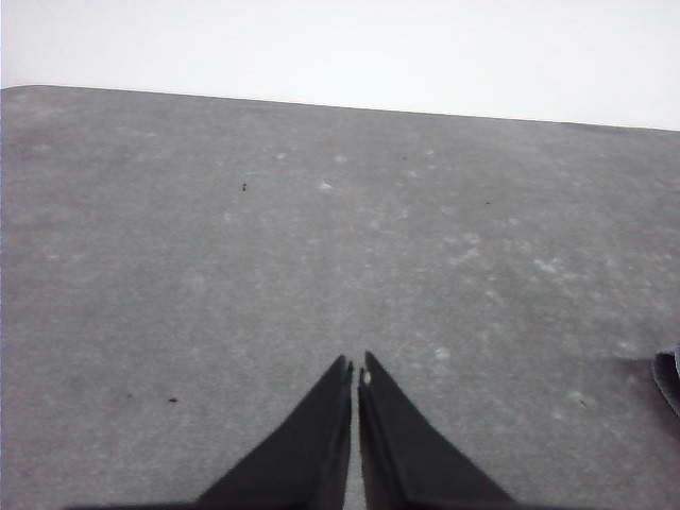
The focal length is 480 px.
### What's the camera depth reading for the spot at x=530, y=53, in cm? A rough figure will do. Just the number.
67

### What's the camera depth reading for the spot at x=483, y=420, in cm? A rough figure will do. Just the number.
26

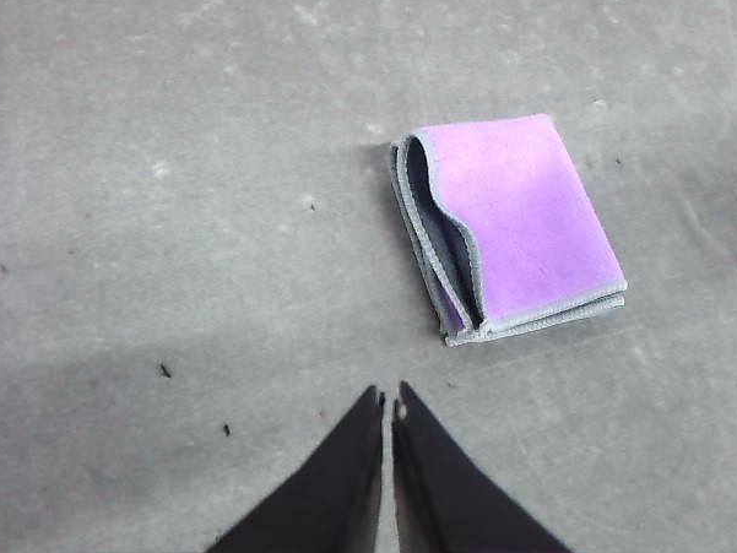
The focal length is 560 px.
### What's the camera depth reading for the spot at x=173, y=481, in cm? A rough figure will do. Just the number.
24

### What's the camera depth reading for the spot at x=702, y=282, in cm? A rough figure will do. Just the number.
36

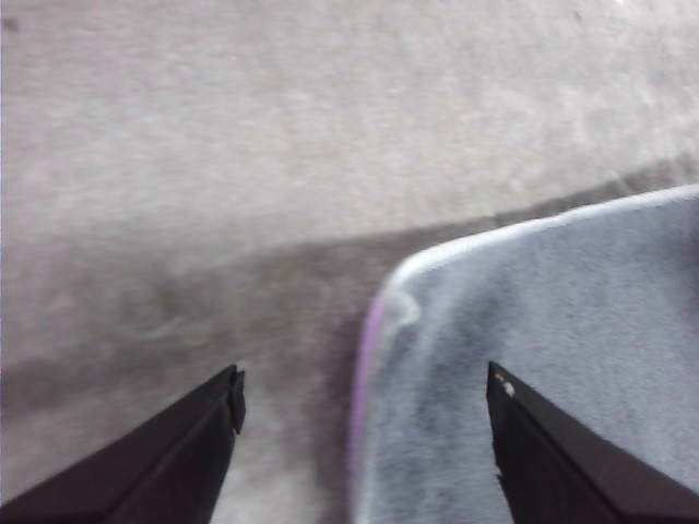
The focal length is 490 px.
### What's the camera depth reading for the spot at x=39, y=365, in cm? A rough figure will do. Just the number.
12

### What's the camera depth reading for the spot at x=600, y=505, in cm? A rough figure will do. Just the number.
8

